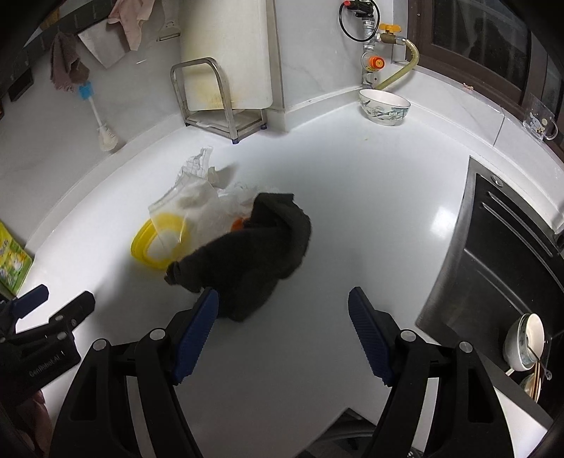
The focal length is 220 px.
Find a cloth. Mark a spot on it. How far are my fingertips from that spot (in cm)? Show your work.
Where the fingertips would meet: pixel (285, 300), depth ~ 12.9 cm
Cloth: pixel (254, 250), depth ~ 15.4 cm
Forward = object depth - fingertip depth = 15.4 - 12.9 = 2.5 cm
Right of the fingertips ~ -2.2 cm
Down from the fingertips ~ -2.9 cm
Distance = sqrt(forward**2 + right**2 + down**2) = sqrt(2.5**2 + (-2.2)**2 + (-2.9)**2) = 4.4 cm
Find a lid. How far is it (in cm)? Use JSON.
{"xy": [155, 241], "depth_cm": 23.9}
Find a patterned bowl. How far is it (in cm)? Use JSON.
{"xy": [384, 106], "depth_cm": 32.9}
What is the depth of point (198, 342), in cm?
8.2
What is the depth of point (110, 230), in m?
0.26
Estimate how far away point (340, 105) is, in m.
0.43
